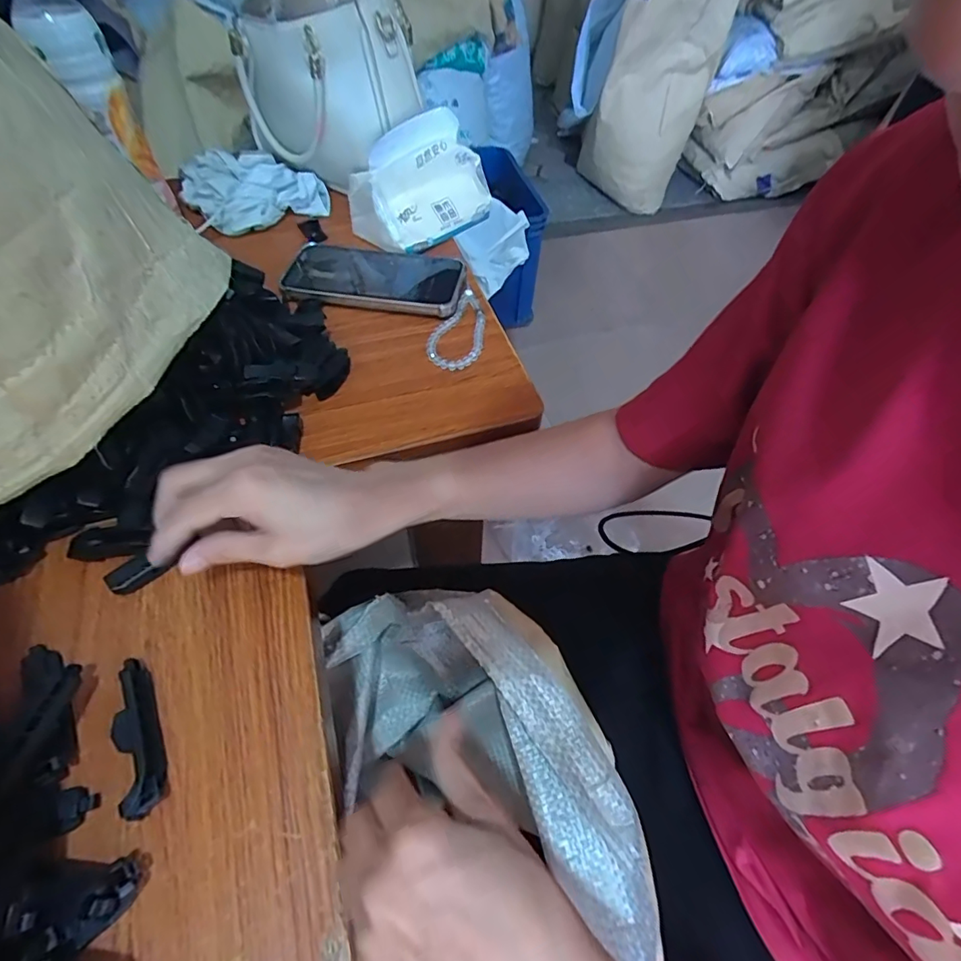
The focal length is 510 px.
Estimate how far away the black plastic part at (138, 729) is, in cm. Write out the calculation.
Edges: (129, 658), (147, 816)
True size across the view ≈ 8.1 cm
Apparent size = sqrt((147 - 129)^2 + (816 - 658)^2) = 159 px
Depth = focal length * true size / apparent size = 510 * 8.1 / 159 = 26.0 cm
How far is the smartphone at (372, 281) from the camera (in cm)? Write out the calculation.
Edges: (289, 266), (464, 290)
True size across the view ≈ 17.3 cm
Apparent size = sqrt((464 - 289)^2 + (290 - 266)^2) = 177 px
Depth = focal length * true size / apparent size = 510 * 17.3 / 177 = 49.8 cm
